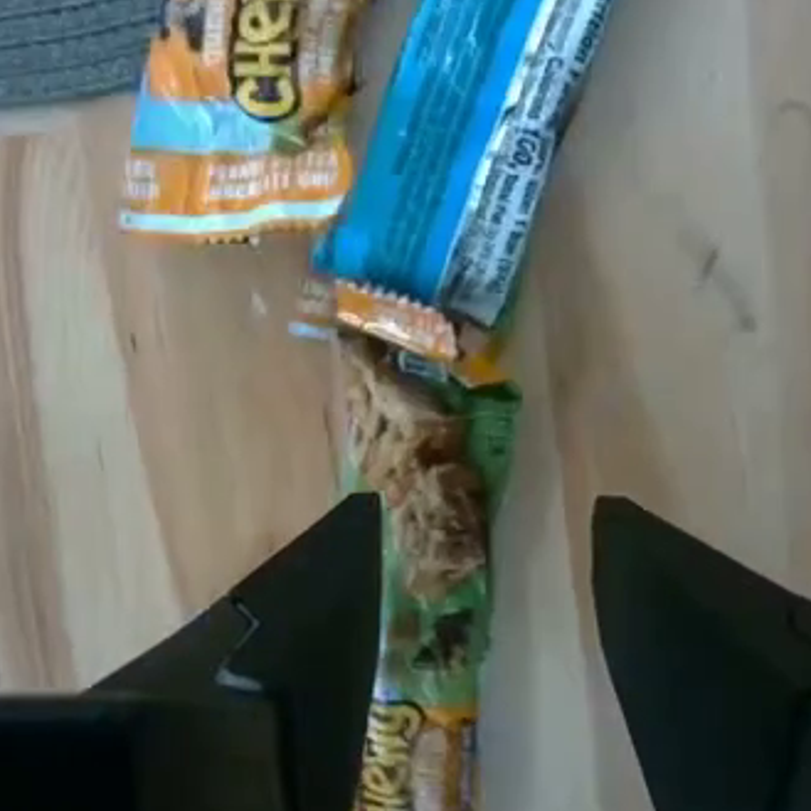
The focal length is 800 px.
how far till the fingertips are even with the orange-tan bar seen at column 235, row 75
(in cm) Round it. 5 centimeters
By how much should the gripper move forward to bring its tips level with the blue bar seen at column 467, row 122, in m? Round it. 0.06 meters
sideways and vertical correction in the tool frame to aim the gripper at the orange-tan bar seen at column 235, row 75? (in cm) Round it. 4 centimeters to the left, 6 centimeters up
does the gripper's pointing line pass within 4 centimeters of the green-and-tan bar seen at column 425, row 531 yes
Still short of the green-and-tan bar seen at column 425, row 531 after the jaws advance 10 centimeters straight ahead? no
